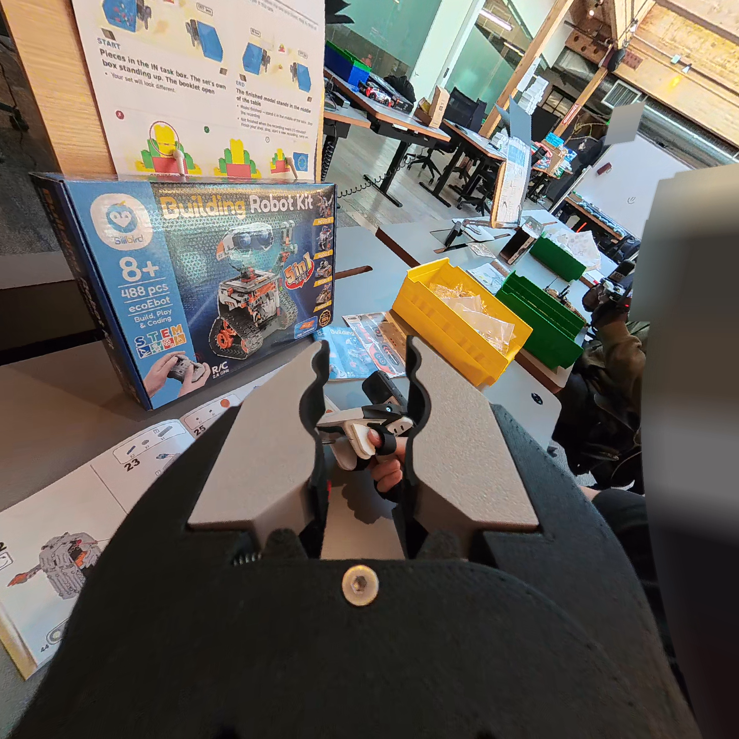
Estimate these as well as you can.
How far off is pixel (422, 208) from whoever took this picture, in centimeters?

371.7 cm

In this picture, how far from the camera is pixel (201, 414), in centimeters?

38.3 cm

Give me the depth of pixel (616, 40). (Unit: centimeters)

499.4 cm

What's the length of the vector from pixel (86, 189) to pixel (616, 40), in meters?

8.175 m

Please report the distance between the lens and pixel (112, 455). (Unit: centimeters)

31.3 cm

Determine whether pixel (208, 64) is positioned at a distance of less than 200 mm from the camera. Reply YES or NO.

NO

